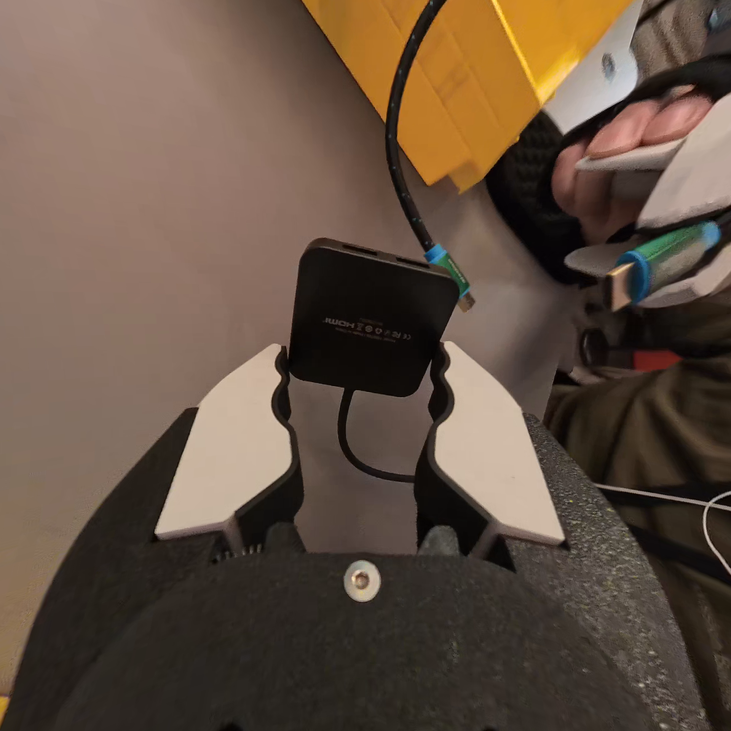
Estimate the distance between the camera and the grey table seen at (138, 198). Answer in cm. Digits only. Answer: 16.4
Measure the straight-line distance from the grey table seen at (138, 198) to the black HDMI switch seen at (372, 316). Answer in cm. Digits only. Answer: 14.9
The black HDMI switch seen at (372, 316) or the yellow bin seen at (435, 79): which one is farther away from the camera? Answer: yellow bin
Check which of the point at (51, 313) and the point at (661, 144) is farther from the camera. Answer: point at (51, 313)
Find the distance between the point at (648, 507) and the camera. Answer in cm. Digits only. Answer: 29.0
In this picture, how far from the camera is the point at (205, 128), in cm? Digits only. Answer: 18.0
